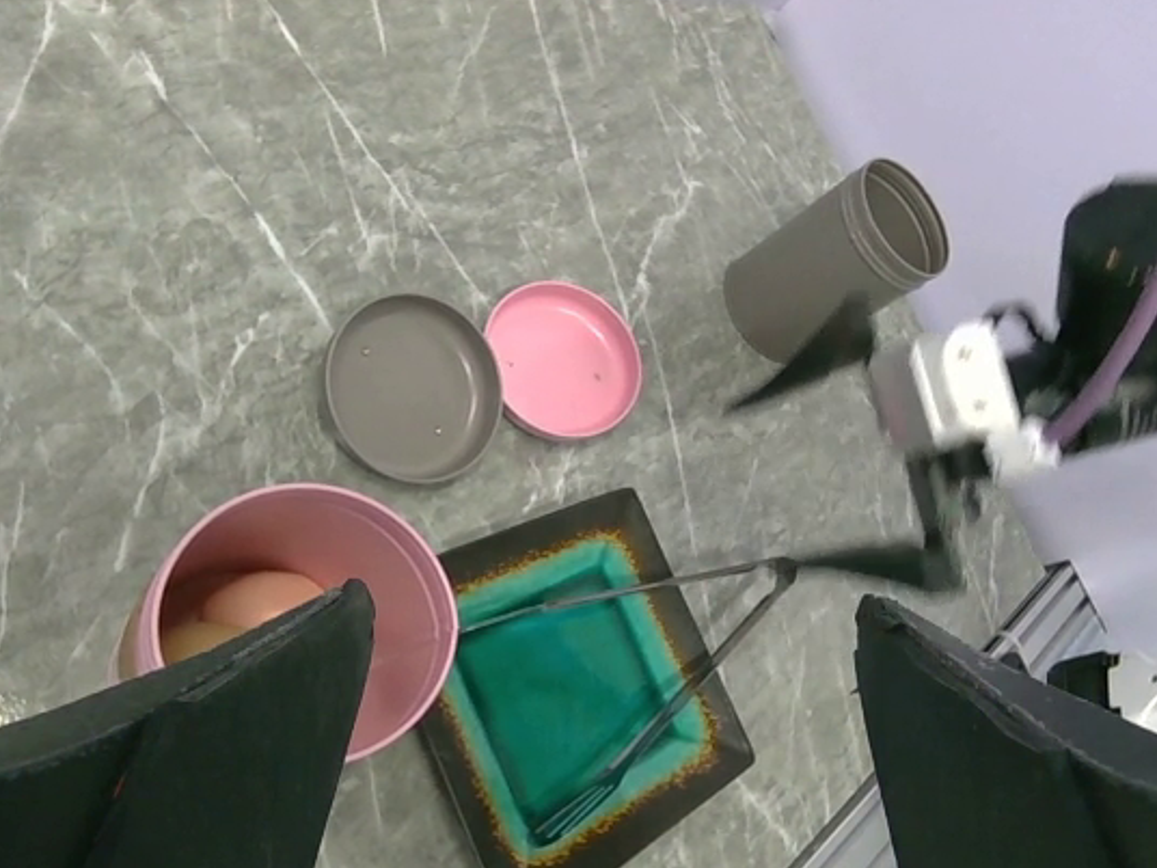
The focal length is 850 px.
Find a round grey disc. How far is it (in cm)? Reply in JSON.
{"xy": [415, 402], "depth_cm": 52.3}
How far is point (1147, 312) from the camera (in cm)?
32.3
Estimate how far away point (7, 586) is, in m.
0.38
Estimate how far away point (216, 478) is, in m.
0.45
